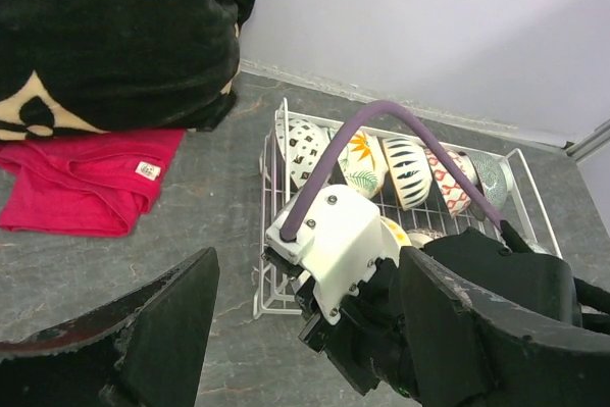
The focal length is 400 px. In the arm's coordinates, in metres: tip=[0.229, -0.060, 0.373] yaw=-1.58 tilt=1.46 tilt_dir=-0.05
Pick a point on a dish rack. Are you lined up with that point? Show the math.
Dish rack: pixel (273, 294)
Spot straight below the gripper: (198, 389)
Offset right in the image ~ 0.053 m
Offset up in the image ~ 0.079 m
Image right, in the arm's axes = (cos(yaw), sin(yaw)) = (cos(-1.58), sin(-1.58)) = (-0.009, -1.000)
Image up, in the arm's axes = (-sin(yaw), cos(yaw)) = (1.000, -0.009)
Move = offset right * image right + offset up * image up = 0.053 * (-0.009, -1.000) + 0.079 * (1.000, -0.009) = (0.079, -0.054) m
New position = tip + move = (0.229, -0.060) + (0.079, -0.054) = (0.308, -0.114) m
Distance to move = sqrt(0.079**2 + (-0.054)**2) = 0.096 m
Lined up (within 0.02 m)? 0.096 >= 0.02, so no
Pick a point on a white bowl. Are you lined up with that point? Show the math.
White bowl: pixel (405, 156)
Spot straight below the gripper: (198, 389)
Offset right in the image ~ 0.218 m
Offset up in the image ~ 0.282 m
Image right, in the arm's axes = (cos(yaw), sin(yaw)) = (cos(-1.58), sin(-1.58)) = (-0.009, -1.000)
Image up, in the arm's axes = (-sin(yaw), cos(yaw)) = (1.000, -0.009)
Move = offset right * image right + offset up * image up = 0.218 * (-0.009, -1.000) + 0.282 * (1.000, -0.009) = (0.280, -0.221) m
New position = tip + move = (0.229, -0.060) + (0.280, -0.221) = (0.509, -0.281) m
Distance to move = sqrt(0.280**2 + (-0.221)**2) = 0.357 m
Lined up (within 0.02 m)? 0.357 >= 0.02, so no
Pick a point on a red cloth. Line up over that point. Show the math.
Red cloth: pixel (79, 185)
Spot straight below the gripper: (198, 389)
Offset right in the image ~ -0.178 m
Offset up in the image ~ 0.217 m
Image right, in the arm's axes = (cos(yaw), sin(yaw)) = (cos(-1.58), sin(-1.58)) = (-0.009, -1.000)
Image up, in the arm's axes = (-sin(yaw), cos(yaw)) = (1.000, -0.009)
Move = offset right * image right + offset up * image up = -0.178 * (-0.009, -1.000) + 0.217 * (1.000, -0.009) = (0.219, 0.176) m
New position = tip + move = (0.229, -0.060) + (0.219, 0.176) = (0.448, 0.116) m
Distance to move = sqrt(0.219**2 + 0.176**2) = 0.281 m
Lined up to begin with (within 0.02 m)? 0.281 >= 0.02, so no
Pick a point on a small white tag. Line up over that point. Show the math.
Small white tag: pixel (147, 169)
Spot straight below the gripper: (198, 389)
Offset right in the image ~ -0.105 m
Offset up in the image ~ 0.254 m
Image right, in the arm's axes = (cos(yaw), sin(yaw)) = (cos(-1.58), sin(-1.58)) = (-0.009, -1.000)
Image up, in the arm's axes = (-sin(yaw), cos(yaw)) = (1.000, -0.009)
Move = offset right * image right + offset up * image up = -0.105 * (-0.009, -1.000) + 0.254 * (1.000, -0.009) = (0.255, 0.103) m
New position = tip + move = (0.229, -0.060) + (0.255, 0.103) = (0.484, 0.043) m
Distance to move = sqrt(0.255**2 + 0.103**2) = 0.275 m
Lined up to begin with (within 0.02 m)? 0.275 >= 0.02, so no
